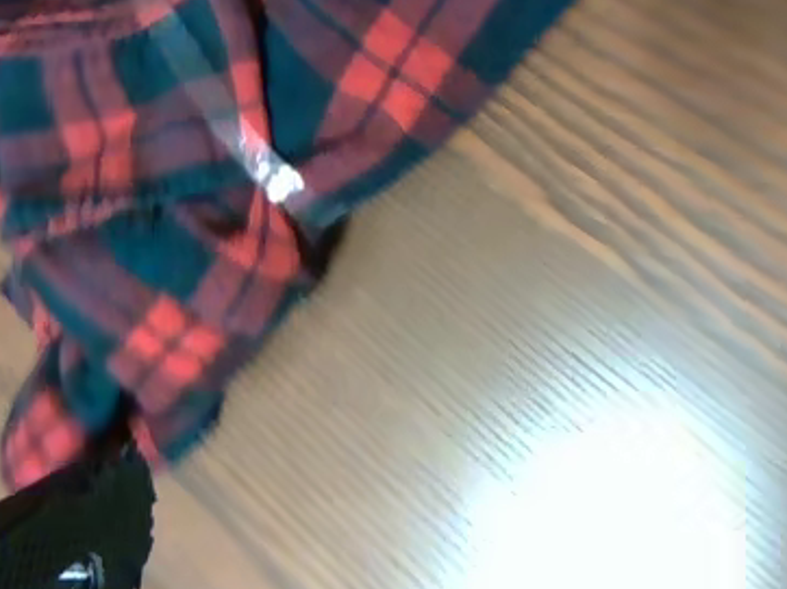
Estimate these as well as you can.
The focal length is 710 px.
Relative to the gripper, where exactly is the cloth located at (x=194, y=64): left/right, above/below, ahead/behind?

Left by 9.5 cm / up by 1.6 cm / forward by 17.0 cm.

